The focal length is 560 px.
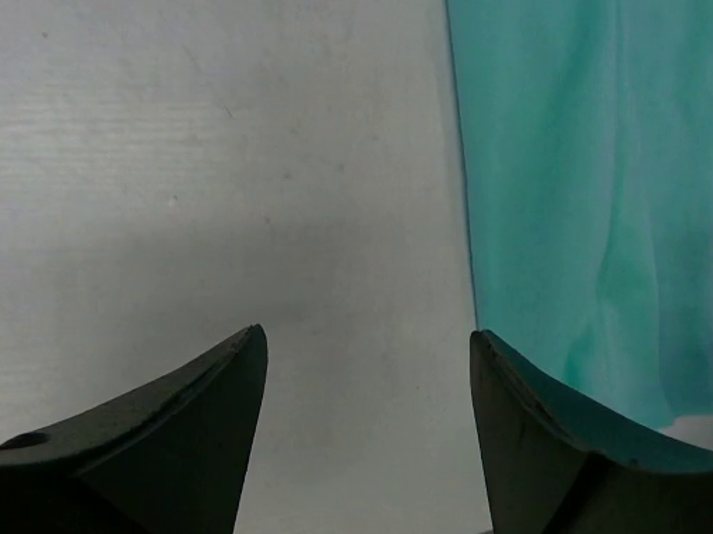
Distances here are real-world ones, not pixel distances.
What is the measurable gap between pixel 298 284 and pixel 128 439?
0.163 metres

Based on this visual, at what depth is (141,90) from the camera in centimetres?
21.0

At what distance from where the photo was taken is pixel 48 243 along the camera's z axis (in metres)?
0.206

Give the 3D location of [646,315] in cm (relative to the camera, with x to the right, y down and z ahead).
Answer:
(16.1, 2.7, 29.7)

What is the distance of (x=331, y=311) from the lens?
0.801 feet

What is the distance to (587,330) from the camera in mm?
284

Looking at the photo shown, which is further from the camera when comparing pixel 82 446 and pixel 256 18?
pixel 256 18

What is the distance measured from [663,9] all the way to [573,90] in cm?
7.6

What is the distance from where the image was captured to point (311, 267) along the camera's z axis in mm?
239

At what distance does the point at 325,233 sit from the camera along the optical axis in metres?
0.239

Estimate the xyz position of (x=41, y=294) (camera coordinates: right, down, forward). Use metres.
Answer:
(-0.115, 0.010, 0.207)

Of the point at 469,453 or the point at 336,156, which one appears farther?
the point at 469,453

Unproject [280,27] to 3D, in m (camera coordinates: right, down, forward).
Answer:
(-0.030, -0.095, 0.222)

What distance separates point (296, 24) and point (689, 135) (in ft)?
0.733

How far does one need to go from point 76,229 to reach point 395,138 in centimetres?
13.2

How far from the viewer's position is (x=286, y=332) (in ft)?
0.783

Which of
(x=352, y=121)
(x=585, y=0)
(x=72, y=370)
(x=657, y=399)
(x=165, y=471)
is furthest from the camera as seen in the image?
(x=657, y=399)

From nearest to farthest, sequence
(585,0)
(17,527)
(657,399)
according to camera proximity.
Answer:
(17,527)
(585,0)
(657,399)

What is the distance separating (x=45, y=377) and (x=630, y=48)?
306 mm

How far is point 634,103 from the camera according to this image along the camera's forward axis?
282 mm

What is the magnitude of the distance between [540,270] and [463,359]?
58 mm

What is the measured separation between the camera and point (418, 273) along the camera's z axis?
0.839 feet

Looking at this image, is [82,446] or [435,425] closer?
[82,446]
